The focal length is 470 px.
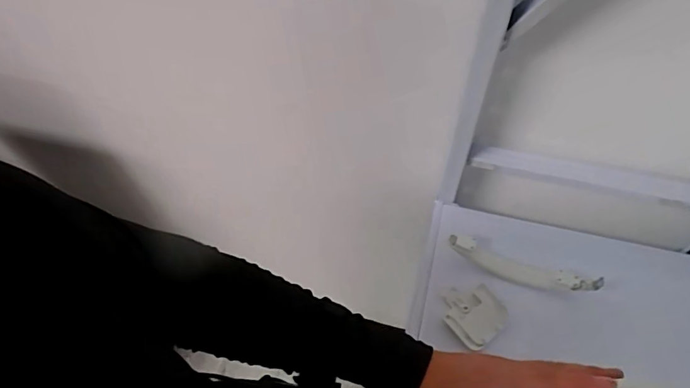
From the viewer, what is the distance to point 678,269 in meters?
0.651

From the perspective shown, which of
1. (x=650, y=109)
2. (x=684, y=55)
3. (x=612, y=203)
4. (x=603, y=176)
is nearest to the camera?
(x=684, y=55)

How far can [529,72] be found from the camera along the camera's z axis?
0.538 m

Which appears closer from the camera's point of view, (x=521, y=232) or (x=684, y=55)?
(x=684, y=55)

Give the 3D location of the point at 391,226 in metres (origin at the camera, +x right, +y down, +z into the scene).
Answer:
(0.088, 0.061, 0.877)

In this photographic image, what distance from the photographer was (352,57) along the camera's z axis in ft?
1.368

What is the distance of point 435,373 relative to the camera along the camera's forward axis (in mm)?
411

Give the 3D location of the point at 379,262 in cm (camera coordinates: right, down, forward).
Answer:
(6.8, 13.6, 92.4)

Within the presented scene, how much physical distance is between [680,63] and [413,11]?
0.343 metres

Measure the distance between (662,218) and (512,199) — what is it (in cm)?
22.2

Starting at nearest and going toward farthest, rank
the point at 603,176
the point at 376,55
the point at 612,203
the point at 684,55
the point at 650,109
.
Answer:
the point at 376,55 → the point at 684,55 → the point at 650,109 → the point at 603,176 → the point at 612,203

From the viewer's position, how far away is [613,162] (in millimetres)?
619

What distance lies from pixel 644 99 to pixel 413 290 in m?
0.520

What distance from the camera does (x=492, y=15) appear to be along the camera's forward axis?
0.406 metres

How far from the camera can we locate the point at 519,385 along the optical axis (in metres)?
0.375

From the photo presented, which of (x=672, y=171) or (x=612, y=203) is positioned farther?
(x=612, y=203)

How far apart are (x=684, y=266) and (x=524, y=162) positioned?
0.275 meters

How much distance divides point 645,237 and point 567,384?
1.666 ft

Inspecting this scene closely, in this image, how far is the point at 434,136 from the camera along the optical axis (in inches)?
22.35

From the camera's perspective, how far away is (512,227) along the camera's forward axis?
0.714 metres

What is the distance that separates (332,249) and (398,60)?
56.3cm

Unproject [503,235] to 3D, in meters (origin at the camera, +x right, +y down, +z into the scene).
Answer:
(0.241, 0.064, 0.708)

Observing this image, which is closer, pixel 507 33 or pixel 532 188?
pixel 507 33
